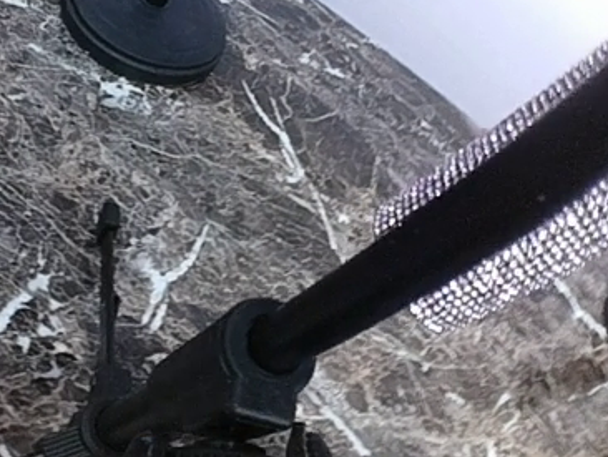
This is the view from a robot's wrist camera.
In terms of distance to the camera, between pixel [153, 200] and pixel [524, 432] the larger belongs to pixel [524, 432].
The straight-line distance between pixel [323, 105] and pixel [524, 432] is 27.7 centimetres.
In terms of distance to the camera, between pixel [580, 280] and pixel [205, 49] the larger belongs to pixel [580, 280].
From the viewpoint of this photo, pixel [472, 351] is 37.4 centimetres away.
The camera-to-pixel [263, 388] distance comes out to 8.9 centimetres.
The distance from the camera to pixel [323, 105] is 41.1 centimetres.
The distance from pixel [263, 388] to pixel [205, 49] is 29.6 centimetres.
